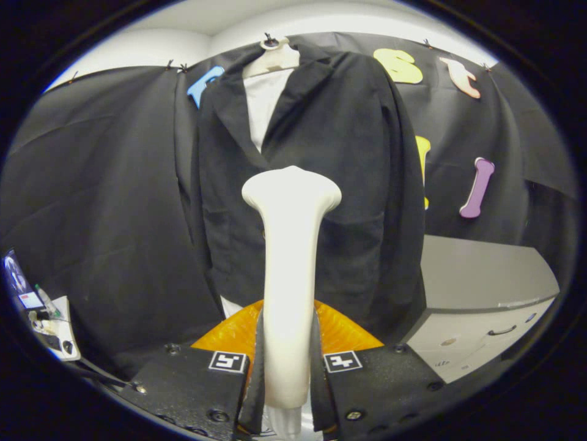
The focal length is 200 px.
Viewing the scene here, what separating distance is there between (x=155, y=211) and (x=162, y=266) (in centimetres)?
33.7

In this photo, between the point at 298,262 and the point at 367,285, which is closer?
the point at 298,262

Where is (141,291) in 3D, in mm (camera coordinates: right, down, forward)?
(-788, 422, 722)

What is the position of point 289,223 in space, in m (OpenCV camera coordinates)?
(-0.003, 0.002, 0.140)

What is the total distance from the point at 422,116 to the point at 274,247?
79.2cm

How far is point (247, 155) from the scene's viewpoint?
12.28 inches

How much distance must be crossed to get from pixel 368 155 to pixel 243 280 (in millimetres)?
357

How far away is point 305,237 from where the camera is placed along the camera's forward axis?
136 mm

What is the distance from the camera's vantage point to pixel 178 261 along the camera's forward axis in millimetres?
946

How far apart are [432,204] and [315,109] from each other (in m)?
0.65

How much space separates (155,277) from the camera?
31.72 inches

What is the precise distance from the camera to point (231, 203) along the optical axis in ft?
1.19

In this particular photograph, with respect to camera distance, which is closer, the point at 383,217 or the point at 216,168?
the point at 383,217

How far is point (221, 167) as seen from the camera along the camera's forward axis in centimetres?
35.2

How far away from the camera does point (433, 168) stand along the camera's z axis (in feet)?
1.92

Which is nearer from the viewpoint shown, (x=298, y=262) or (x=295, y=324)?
(x=295, y=324)

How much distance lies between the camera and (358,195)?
273 mm
